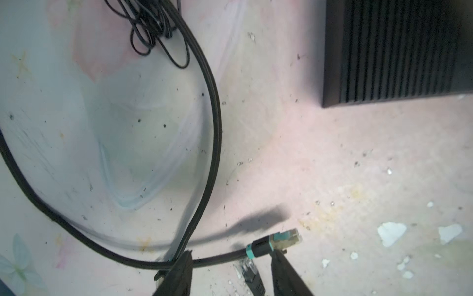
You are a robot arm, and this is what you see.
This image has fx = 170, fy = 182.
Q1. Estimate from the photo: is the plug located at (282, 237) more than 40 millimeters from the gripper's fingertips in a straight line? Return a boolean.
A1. True

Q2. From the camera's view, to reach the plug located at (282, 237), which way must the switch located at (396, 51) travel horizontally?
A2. left

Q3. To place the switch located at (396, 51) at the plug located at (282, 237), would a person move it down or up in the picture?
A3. down

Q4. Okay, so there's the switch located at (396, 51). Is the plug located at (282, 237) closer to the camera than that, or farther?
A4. farther

